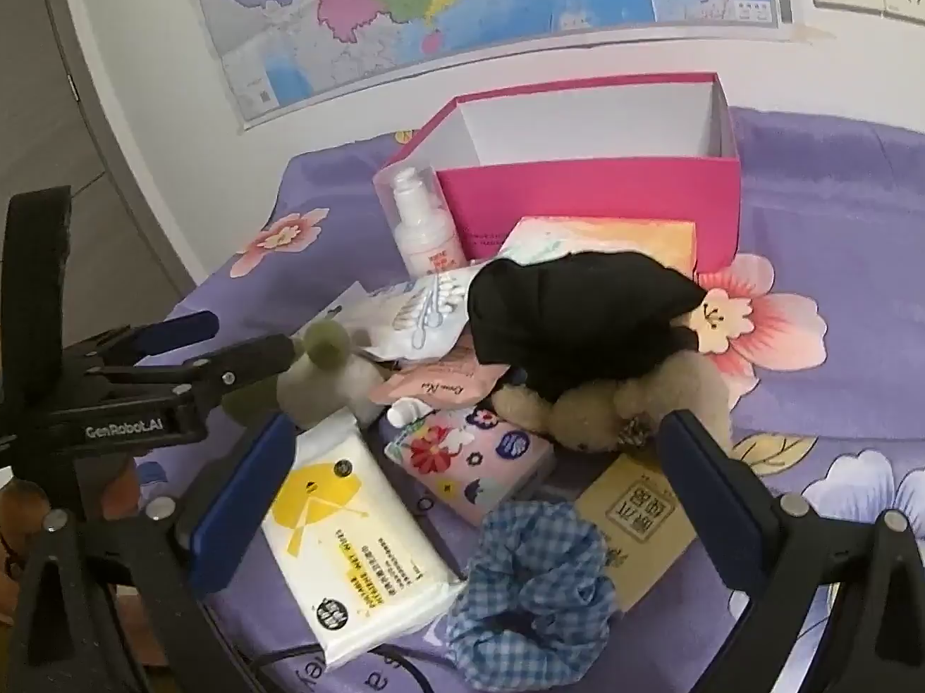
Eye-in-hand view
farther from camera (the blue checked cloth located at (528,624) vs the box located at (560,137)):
box
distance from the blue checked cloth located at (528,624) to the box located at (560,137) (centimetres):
43
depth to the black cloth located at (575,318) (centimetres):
16
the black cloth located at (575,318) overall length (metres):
0.09
